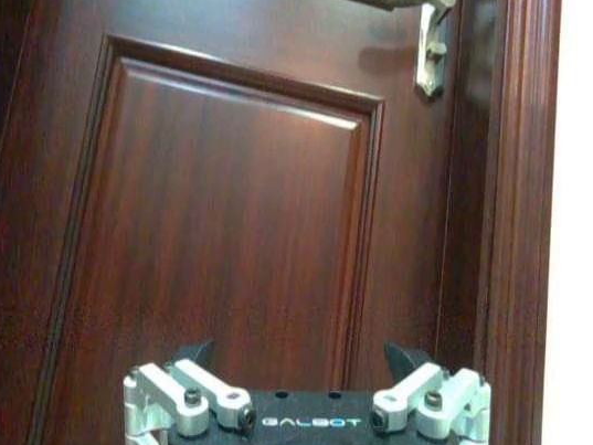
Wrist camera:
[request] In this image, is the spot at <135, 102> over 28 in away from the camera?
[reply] no
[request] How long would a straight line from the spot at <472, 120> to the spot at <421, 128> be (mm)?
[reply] about 75 mm
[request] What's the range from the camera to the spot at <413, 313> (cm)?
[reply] about 53.5 cm
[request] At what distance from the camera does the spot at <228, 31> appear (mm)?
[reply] about 562 mm
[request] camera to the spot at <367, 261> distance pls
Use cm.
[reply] about 54.0 cm
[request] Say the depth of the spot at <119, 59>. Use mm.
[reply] about 538 mm
